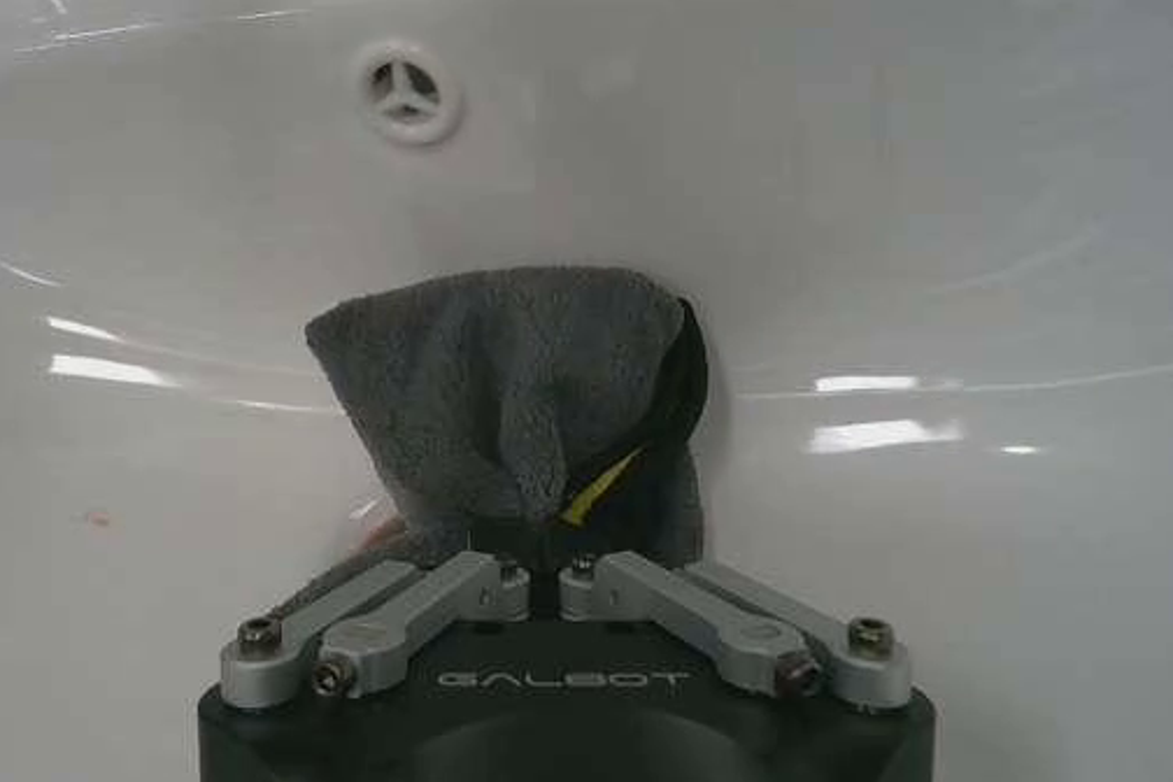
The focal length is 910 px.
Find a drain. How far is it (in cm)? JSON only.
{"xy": [408, 94], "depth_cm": 22.8}
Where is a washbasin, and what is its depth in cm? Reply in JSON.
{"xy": [862, 57], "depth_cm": 18.7}
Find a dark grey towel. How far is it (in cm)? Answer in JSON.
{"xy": [480, 382], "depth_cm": 20.3}
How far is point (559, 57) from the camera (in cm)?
21.0
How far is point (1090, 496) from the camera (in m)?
0.214
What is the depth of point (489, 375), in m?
0.204
